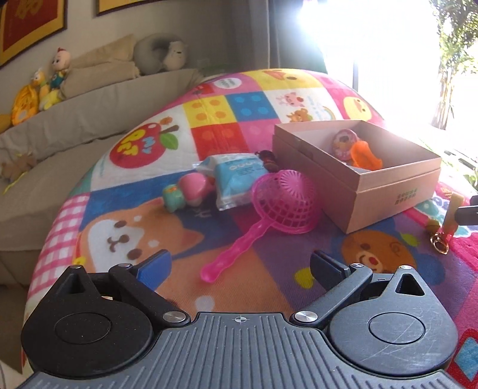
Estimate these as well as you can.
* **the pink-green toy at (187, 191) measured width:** 1.6 in
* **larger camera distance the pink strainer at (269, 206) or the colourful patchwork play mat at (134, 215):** the colourful patchwork play mat
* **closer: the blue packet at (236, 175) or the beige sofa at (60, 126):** the blue packet
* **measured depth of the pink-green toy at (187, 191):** 10.3 in
